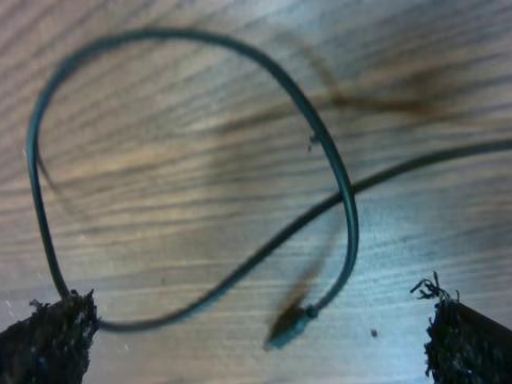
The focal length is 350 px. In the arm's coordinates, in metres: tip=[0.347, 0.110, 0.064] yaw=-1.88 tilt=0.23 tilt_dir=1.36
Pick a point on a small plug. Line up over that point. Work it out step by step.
Small plug: pixel (289, 325)
Where the gripper would land: (302, 200)
Offset right in the image ≈ -0.004 m
Offset up in the image ≈ -0.079 m
Image right, in the arm's axes = (cos(yaw), sin(yaw)) = (cos(-1.88), sin(-1.88)) = (-0.304, -0.953)
Image up, in the arm's axes = (-sin(yaw), cos(yaw)) = (0.953, -0.304)
Move = offset right * image right + offset up * image up = -0.004 * (-0.304, -0.953) + (-0.079) * (0.953, -0.304) = (-0.074, 0.028) m
Goal = tip + move = (0.347, 0.110) + (-0.074, 0.028) = (0.273, 0.138) m
Distance to move = sqrt((-0.074)^2 + 0.028^2) = 0.079 m
Lined up before the move (within 0.02 m)? 0.079 >= 0.02, so no
